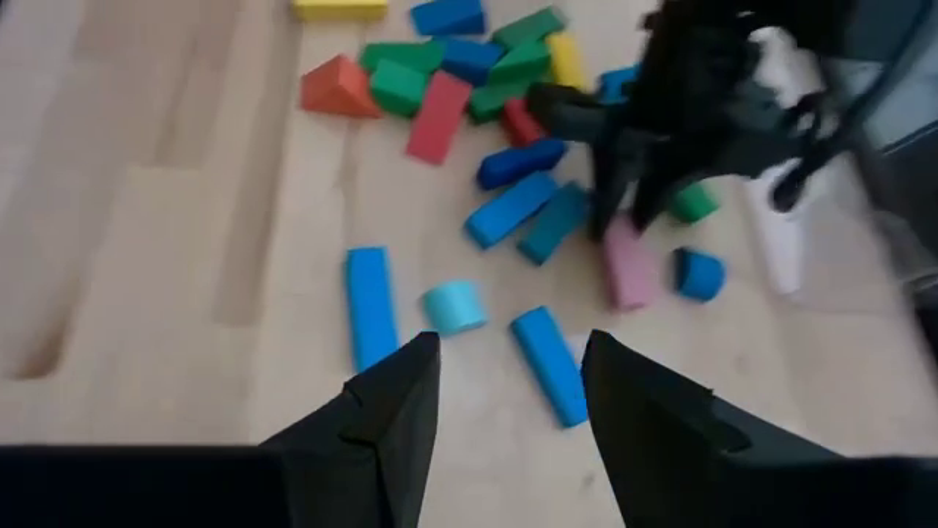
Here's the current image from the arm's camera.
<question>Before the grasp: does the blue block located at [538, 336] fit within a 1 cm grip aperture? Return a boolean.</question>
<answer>false</answer>
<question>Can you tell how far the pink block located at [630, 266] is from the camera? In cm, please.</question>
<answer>34.7 cm</answer>
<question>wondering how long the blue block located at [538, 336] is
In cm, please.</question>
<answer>7.4 cm</answer>
